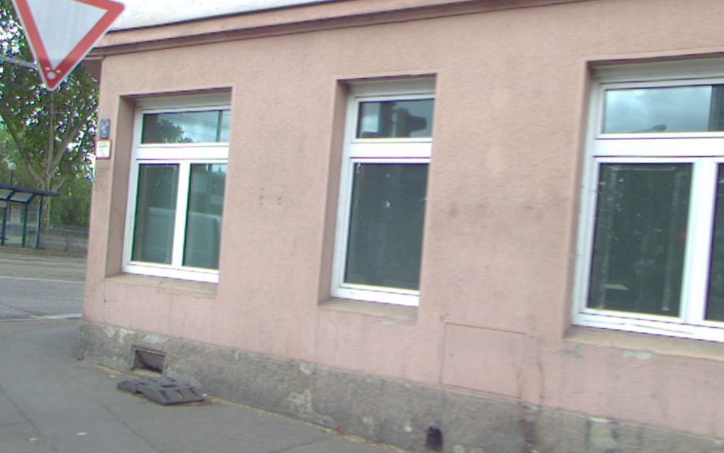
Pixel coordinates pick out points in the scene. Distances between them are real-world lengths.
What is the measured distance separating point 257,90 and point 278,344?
7.36ft

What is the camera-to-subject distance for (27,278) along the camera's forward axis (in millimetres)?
19925

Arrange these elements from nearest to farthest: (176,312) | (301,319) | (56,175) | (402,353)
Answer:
1. (402,353)
2. (301,319)
3. (176,312)
4. (56,175)

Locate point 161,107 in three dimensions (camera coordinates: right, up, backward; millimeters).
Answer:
(-2106, 1186, -8347)

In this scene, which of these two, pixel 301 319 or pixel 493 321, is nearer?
pixel 493 321

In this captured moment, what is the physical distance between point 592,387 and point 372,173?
2.59 meters

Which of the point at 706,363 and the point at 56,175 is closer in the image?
the point at 706,363

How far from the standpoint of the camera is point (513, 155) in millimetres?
5790

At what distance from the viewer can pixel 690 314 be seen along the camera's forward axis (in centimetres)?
523

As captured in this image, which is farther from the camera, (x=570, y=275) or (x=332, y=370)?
(x=332, y=370)

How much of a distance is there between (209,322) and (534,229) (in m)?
3.30

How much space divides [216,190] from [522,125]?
3239mm

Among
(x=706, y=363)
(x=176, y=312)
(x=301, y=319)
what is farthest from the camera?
(x=176, y=312)

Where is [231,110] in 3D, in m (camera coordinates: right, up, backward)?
(-1.27, 1.08, -7.73)

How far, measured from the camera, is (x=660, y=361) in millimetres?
5074

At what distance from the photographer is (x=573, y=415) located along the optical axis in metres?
5.36

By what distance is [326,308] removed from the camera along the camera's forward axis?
672 cm

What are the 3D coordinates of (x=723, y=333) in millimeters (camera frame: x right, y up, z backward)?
(2370, -677, -5096)

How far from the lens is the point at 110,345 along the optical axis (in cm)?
809

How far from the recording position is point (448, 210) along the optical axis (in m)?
6.09

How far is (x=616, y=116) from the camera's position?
5.64 m

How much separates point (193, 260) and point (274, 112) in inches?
72.7

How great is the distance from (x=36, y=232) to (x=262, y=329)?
33.7m
